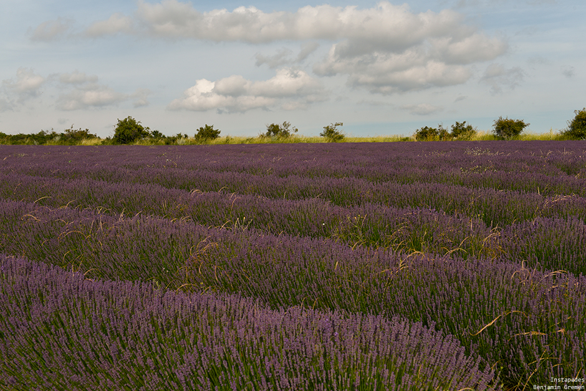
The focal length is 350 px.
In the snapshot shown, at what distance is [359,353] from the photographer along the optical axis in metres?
1.06

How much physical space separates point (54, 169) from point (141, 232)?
6.36 metres

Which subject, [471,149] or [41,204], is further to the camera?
[471,149]

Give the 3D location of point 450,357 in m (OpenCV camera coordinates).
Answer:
(0.49, 0.51, 1.11)

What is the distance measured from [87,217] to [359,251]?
246cm

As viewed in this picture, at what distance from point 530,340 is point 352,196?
284cm

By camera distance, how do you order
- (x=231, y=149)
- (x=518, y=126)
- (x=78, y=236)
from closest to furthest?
(x=78, y=236)
(x=231, y=149)
(x=518, y=126)

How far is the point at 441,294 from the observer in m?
1.55

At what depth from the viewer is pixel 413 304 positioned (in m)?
1.56

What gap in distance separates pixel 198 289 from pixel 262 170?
4.64m

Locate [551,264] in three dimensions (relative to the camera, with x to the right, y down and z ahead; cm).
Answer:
(158, 42, 216)

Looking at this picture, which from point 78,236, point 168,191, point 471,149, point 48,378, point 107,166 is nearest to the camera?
point 48,378

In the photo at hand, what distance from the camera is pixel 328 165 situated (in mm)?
6715

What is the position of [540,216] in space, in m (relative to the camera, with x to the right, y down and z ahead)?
(2.22, 0.18, 3.17)

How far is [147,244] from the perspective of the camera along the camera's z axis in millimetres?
2475

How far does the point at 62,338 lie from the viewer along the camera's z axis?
1.34m

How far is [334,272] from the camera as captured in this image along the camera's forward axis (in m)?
1.83

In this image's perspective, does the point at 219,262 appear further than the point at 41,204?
No

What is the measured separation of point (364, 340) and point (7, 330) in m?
1.45

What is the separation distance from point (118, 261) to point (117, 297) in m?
0.91

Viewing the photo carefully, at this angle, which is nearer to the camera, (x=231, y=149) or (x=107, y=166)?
(x=107, y=166)

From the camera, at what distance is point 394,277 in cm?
173

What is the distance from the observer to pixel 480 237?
2514 mm
